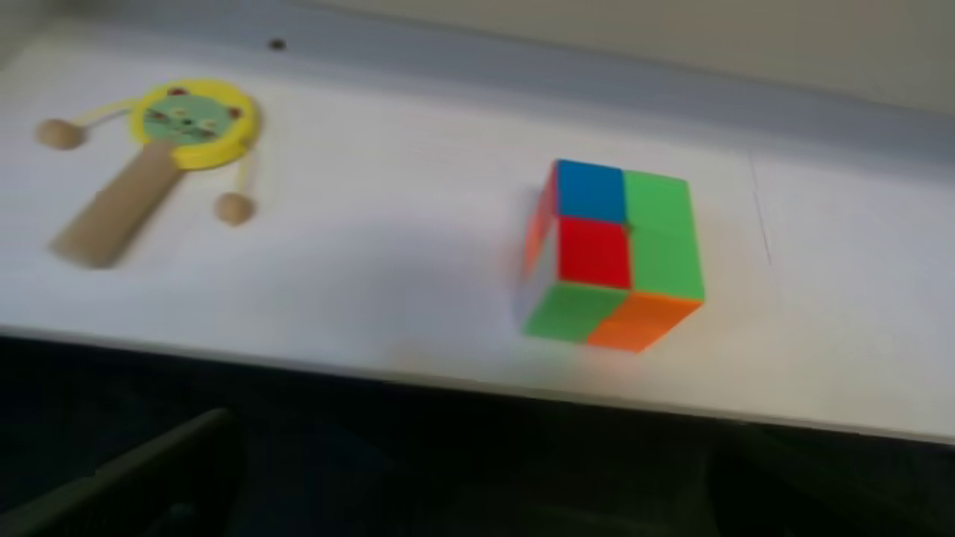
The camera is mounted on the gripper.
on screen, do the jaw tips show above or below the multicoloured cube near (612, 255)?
below
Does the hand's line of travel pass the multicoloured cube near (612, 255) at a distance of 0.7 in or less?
no
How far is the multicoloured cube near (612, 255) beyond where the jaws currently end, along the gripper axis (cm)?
7.3 cm
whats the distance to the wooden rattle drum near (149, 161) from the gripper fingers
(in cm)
18.3 cm
